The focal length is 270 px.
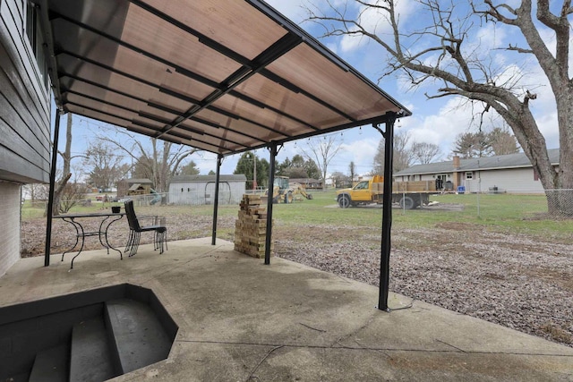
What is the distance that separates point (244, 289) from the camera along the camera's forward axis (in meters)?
3.06

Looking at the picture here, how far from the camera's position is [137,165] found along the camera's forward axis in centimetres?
3088

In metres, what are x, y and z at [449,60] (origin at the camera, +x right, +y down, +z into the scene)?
(6.76, -5.41, 11.11)

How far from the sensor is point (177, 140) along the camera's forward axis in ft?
16.8

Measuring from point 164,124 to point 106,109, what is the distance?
780mm

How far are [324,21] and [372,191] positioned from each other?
8286mm

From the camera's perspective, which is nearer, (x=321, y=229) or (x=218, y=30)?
(x=218, y=30)

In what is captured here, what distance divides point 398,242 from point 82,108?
21.2 ft

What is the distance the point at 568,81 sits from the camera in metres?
9.16

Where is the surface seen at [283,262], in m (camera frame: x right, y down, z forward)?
(-0.05, 1.14, 4.27)

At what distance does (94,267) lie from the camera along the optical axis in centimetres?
376

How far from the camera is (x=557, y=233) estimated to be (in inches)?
266

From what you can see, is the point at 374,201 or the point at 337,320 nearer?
the point at 337,320

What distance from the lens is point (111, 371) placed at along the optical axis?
2248 mm

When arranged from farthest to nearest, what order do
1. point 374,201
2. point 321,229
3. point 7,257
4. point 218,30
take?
point 374,201, point 321,229, point 7,257, point 218,30

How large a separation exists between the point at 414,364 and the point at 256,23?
2440 millimetres

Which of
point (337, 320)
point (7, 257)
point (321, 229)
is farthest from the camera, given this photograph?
point (321, 229)

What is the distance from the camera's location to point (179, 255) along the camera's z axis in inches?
179

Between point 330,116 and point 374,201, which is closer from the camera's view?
point 330,116

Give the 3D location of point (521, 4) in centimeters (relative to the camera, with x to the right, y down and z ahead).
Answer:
(853, -679, 974)

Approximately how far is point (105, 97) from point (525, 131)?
42.5 feet

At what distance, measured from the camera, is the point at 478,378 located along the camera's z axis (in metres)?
1.60

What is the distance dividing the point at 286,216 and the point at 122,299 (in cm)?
881
